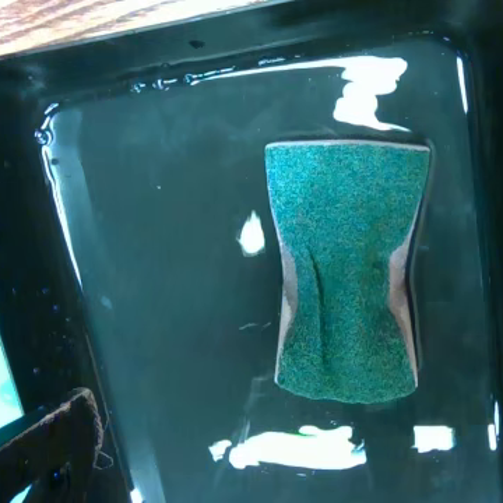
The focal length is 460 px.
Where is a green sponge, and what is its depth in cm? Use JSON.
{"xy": [347, 186], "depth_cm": 15.0}
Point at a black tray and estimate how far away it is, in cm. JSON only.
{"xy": [108, 132], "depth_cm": 18.1}
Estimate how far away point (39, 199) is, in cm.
18.3
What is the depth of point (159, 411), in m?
0.206
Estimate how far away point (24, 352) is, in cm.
16.9
